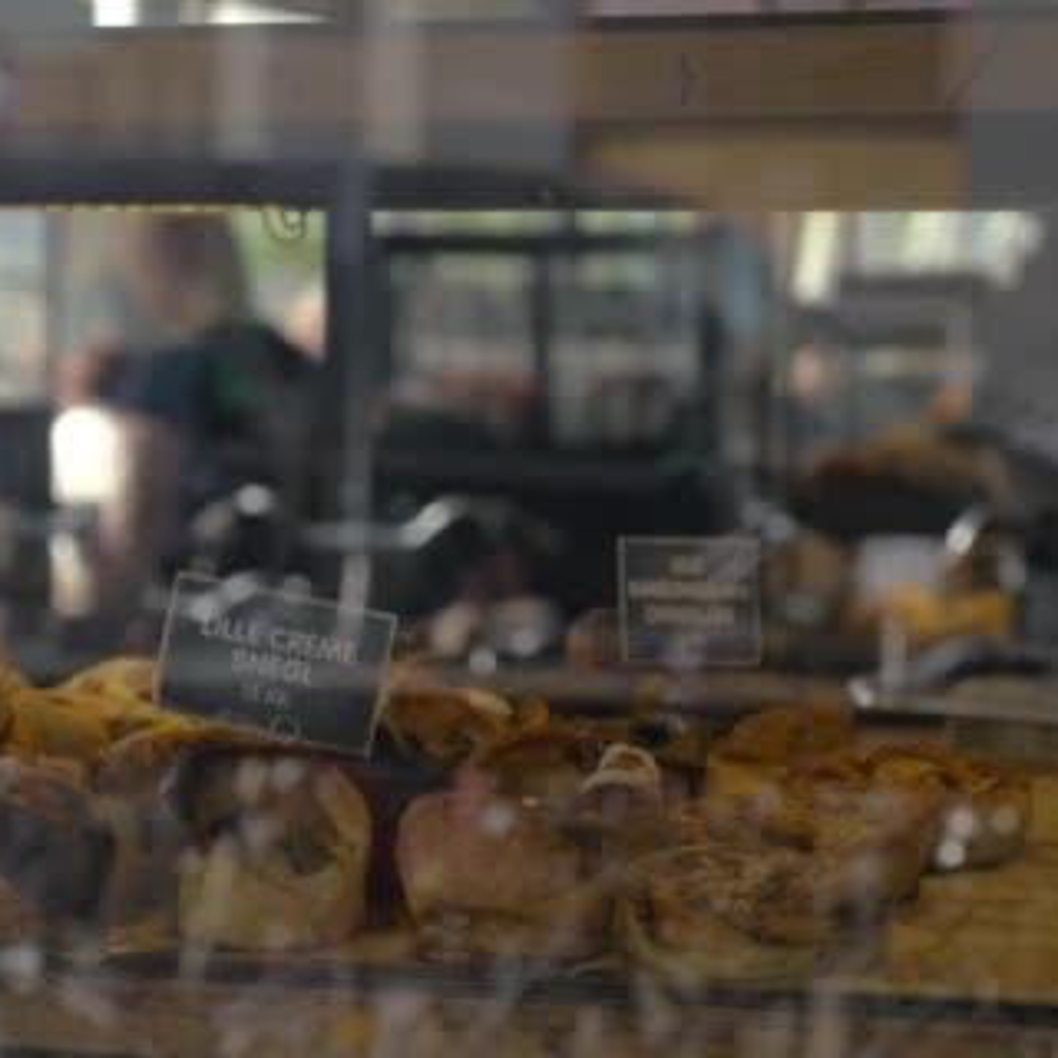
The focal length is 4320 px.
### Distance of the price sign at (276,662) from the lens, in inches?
66.8 in

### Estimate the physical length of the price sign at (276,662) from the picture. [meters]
0.089 m

